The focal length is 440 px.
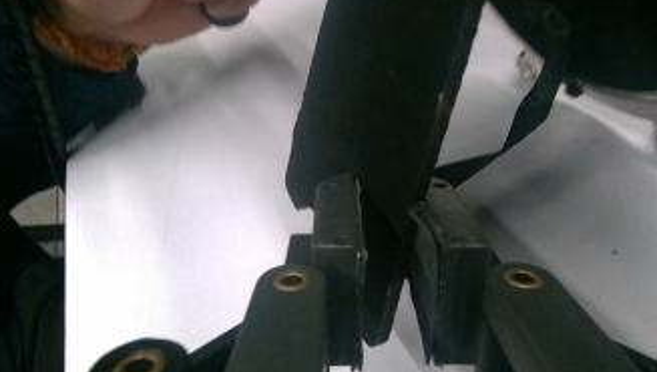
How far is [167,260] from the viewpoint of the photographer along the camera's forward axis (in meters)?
0.190

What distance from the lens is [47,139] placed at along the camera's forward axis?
0.266 metres

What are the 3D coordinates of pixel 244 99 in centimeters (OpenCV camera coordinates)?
(-4.6, -4.7, 23.9)

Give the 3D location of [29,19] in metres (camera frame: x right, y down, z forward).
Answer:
(-0.145, -0.081, 0.216)

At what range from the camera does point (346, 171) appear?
0.334 ft

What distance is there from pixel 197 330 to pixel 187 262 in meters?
0.033

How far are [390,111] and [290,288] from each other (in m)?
0.040

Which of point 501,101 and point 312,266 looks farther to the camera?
point 501,101

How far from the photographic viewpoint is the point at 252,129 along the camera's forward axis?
0.220 meters

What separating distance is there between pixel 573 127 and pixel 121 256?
0.643 feet

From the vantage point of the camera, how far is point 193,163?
8.80 inches

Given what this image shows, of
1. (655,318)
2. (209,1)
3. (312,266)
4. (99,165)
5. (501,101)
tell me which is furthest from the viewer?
(99,165)

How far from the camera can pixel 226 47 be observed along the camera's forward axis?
0.282 m

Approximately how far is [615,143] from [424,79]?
0.096 m

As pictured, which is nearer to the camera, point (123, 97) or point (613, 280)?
point (613, 280)

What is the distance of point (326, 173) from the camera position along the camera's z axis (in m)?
0.116

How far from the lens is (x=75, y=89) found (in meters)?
0.256

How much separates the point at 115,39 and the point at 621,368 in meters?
0.248

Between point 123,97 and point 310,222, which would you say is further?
point 123,97

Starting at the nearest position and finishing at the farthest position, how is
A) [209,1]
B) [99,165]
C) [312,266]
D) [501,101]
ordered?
[312,266] < [501,101] < [209,1] < [99,165]

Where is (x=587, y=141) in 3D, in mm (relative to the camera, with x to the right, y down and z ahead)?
(86, -15, 141)

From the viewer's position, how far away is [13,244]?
0.377m

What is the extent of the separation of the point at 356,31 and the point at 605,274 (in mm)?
93
